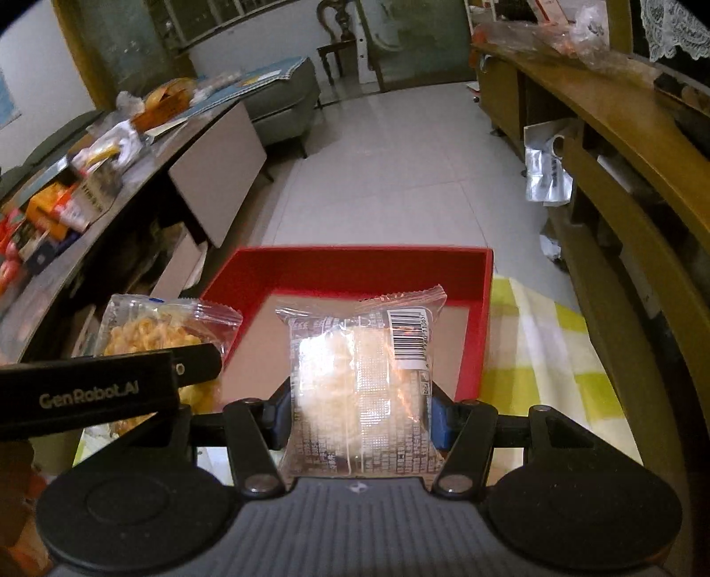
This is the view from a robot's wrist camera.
Measured from the camera, the surface at (x=464, y=310) is 31 centimetres away.
Measured from the camera, the closer of the surface at (x=534, y=343) and the surface at (x=552, y=164) is the surface at (x=534, y=343).
The distance between the camera and the surface at (x=414, y=322) comes out to 13 centimetres.
The camera is separated from the surface at (x=579, y=69) by 46 centimetres.
Looking through the camera, the surface at (x=222, y=156) is about 88 centimetres away.
The surface at (x=168, y=103) appears at a camera distance of 114 centimetres.
